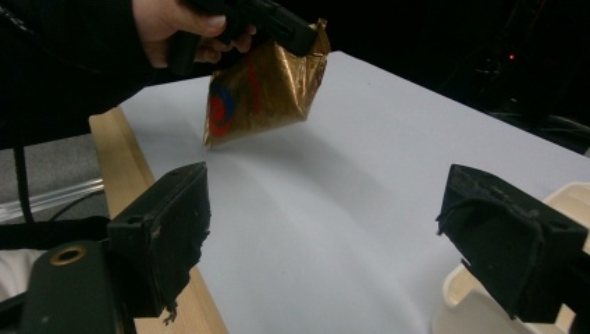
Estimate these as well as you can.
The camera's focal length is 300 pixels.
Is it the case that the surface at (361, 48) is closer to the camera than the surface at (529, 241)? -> No
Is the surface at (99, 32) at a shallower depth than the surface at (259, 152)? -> Yes
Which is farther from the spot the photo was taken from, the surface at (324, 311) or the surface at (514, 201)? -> The surface at (324, 311)
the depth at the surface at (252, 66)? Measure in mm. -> 312 millimetres
